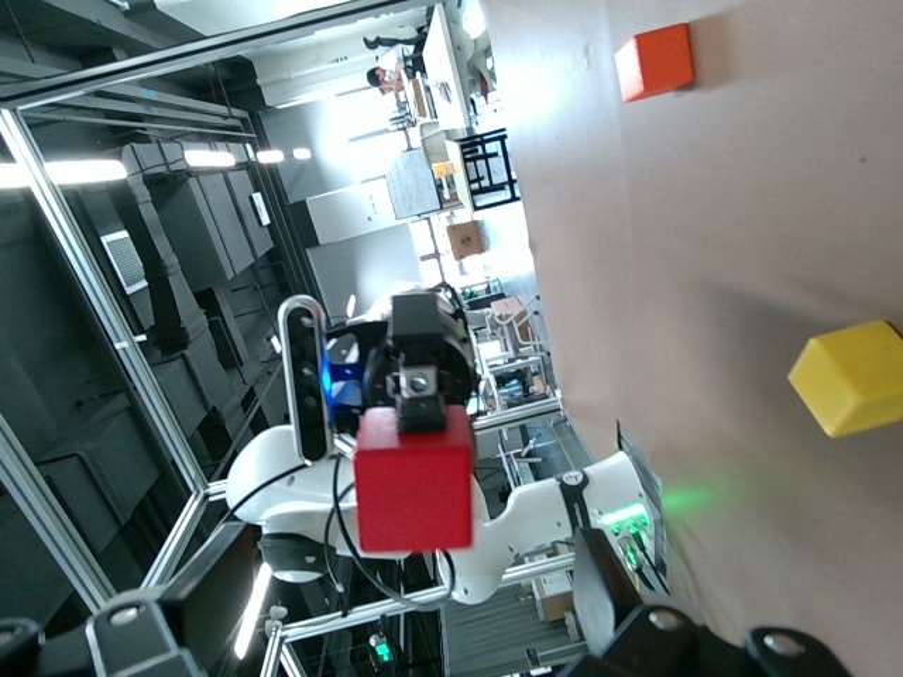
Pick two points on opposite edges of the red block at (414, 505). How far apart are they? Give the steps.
Physical size ≈ 7.4 cm
Opposite edges: (414, 433), (414, 550)
Apparent size = 550 - 433 = 117 px
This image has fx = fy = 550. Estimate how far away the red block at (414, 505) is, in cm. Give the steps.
Distance from the camera = focal length * physical size / apparent size = 550 * 7.4 / 117 = 34.8 cm
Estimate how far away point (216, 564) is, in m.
0.127
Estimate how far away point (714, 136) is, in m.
0.474
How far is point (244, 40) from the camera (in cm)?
121.7
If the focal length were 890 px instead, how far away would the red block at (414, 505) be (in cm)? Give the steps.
Distance from the camera = focal length * physical size / apparent size = 890 * 7.4 / 117 = 56.3 cm
